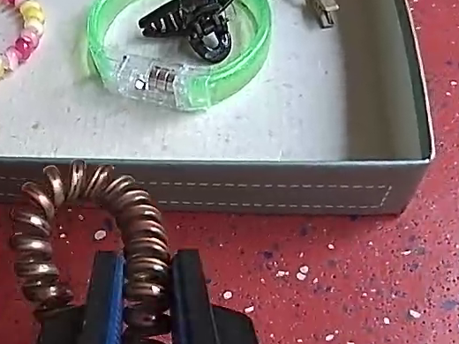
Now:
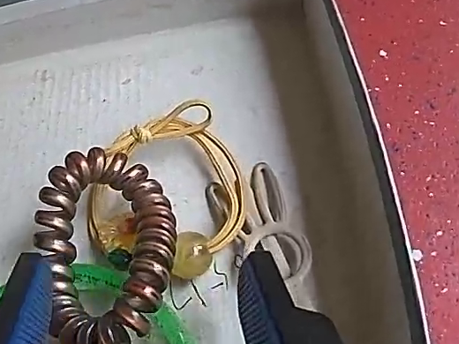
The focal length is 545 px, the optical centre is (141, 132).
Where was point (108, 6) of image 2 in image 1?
out of view
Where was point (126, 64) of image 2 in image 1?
out of view
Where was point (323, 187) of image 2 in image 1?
out of view
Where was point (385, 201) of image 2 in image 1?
out of view
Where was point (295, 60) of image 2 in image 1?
out of view
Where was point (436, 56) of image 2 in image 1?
out of view
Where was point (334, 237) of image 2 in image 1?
out of view
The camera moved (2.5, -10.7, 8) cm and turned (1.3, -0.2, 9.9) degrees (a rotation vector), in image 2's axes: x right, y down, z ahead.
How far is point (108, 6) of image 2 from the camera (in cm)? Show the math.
In image 1: out of view, so can't triangulate
Estimated depth: about 20.1 cm
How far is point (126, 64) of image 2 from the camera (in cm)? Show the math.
In image 1: out of view, so can't triangulate
Estimated depth: about 20.6 cm
